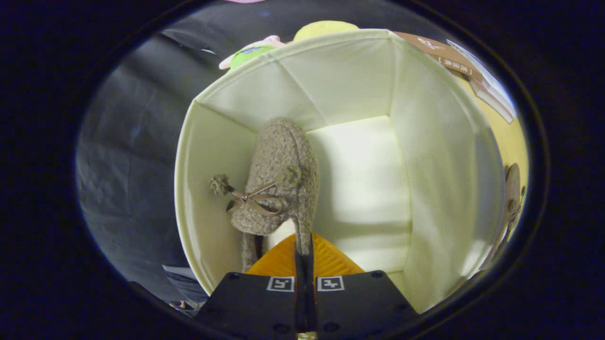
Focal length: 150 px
Looking at point (x=356, y=77) and point (x=237, y=143), the camera sits closer to point (x=356, y=77).
distance from point (x=356, y=77) to point (x=340, y=219) is roughly 18 centimetres
Looking at point (x=340, y=219) and point (x=411, y=190), the one further back is point (x=340, y=219).
The camera sees point (x=185, y=224) at a depth of 10 centimetres.
Point (x=252, y=210) lies at roughly 12 centimetres from the camera.
Point (x=185, y=224) and point (x=411, y=190) are 23 centimetres apart.
